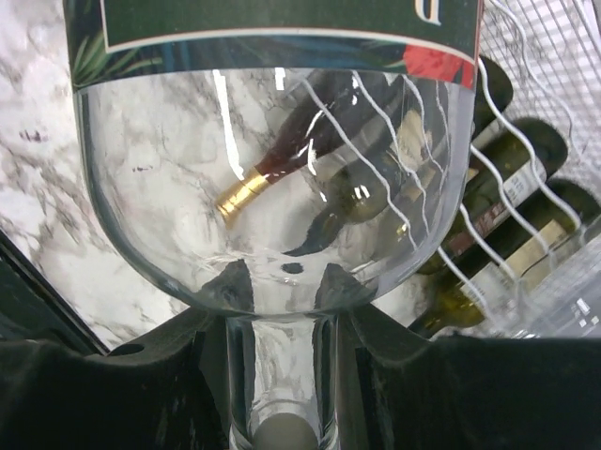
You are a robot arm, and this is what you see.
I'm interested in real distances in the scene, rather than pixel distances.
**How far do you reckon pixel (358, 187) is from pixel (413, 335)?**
Approx. 33 millimetres

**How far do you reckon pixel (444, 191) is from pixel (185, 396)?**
Approx. 70 millimetres

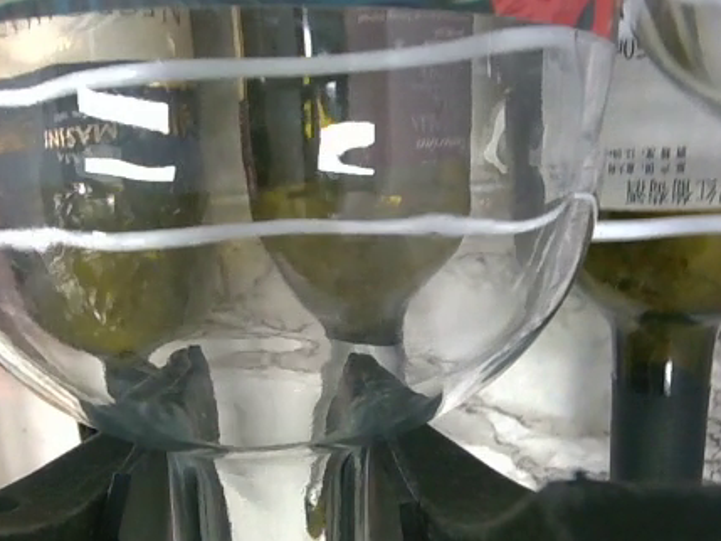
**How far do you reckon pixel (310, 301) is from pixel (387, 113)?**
Approx. 22 millimetres

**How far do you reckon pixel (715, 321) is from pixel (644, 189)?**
Approx. 53 millimetres

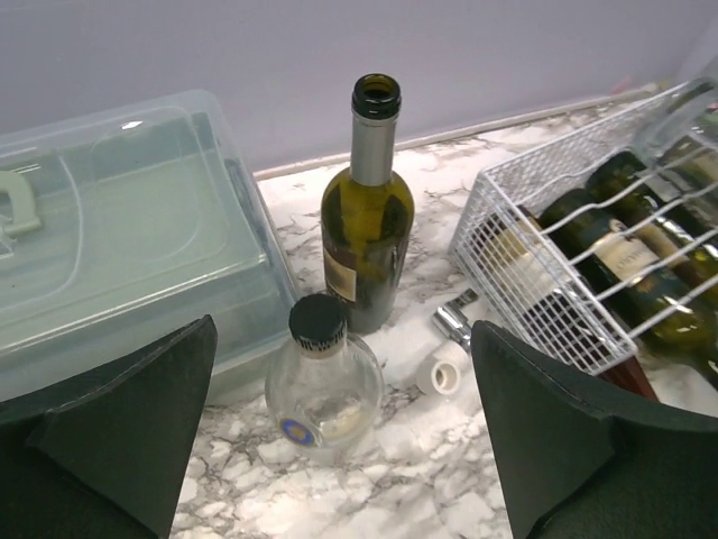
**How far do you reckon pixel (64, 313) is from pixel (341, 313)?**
Approx. 175 millimetres

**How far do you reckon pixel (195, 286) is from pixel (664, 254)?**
Approx. 456 millimetres

